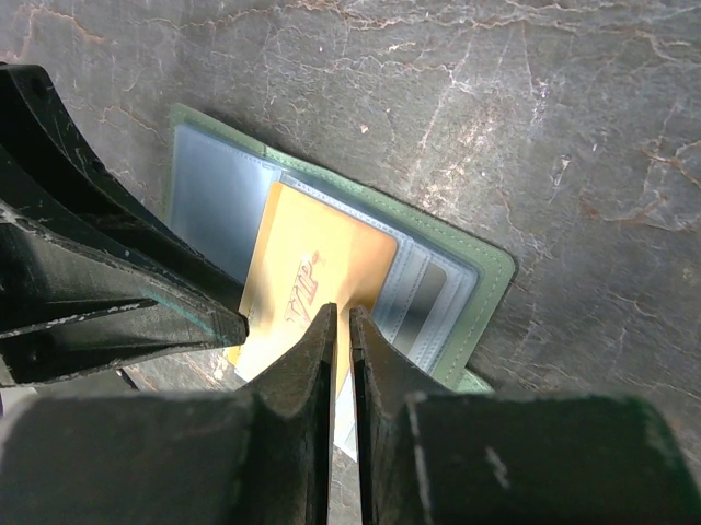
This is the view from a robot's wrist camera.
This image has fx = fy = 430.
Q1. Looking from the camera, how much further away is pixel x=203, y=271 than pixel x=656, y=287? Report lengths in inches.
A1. approximately 2.4 inches

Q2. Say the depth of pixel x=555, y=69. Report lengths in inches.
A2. approximately 4.5 inches

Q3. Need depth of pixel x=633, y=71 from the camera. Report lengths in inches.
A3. approximately 4.2 inches

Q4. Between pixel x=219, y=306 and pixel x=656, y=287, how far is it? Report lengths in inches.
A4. approximately 5.5 inches

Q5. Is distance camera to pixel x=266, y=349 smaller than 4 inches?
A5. no

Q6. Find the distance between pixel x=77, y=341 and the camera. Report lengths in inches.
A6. approximately 6.3 inches

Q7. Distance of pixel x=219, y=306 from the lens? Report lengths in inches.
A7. approximately 6.4 inches

